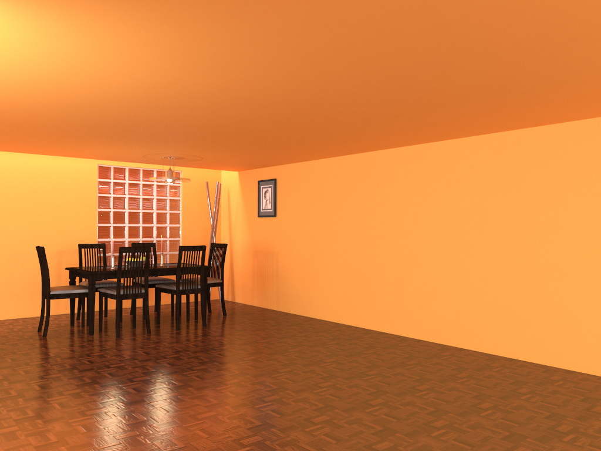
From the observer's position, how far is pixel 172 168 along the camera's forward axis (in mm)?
6704

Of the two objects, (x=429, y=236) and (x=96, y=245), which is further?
(x=96, y=245)

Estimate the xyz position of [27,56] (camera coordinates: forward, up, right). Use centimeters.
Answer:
(227, 74, -119)

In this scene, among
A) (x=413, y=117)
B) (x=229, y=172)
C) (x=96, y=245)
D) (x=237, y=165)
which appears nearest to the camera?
(x=413, y=117)

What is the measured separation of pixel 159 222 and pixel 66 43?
4630 millimetres

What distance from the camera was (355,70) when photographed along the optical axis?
2461 mm

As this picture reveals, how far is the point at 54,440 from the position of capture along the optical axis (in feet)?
7.76

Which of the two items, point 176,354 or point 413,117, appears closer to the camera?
point 413,117

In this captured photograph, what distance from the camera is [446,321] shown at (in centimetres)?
436

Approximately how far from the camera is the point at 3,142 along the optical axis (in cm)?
456

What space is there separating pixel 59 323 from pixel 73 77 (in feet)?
11.3

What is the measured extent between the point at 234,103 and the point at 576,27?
72.8 inches

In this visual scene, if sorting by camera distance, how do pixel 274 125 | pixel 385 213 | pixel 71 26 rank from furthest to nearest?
pixel 385 213 → pixel 274 125 → pixel 71 26

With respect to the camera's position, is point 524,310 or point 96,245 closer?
point 524,310

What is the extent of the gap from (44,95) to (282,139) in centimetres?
192

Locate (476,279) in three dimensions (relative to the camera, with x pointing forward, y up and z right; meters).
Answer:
(4.14, -0.43, 1.40)

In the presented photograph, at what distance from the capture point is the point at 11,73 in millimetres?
2518

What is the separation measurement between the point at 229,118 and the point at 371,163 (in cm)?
189

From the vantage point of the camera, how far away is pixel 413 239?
4.62 meters

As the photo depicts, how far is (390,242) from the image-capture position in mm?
4828

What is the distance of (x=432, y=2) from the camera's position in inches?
67.5

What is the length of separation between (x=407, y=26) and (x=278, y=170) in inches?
169

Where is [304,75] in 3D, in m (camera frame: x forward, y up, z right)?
(2.54, 0.73, 0.02)
